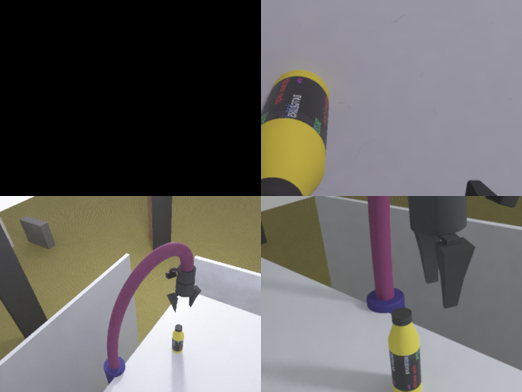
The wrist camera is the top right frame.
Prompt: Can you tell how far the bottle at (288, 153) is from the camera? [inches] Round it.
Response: 8 in

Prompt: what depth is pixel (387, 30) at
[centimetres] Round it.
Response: 30 cm

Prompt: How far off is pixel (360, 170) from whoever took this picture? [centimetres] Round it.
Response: 35 cm

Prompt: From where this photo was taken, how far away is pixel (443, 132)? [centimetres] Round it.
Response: 34 cm

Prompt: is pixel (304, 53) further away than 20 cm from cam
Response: Yes

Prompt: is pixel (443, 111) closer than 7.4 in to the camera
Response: No

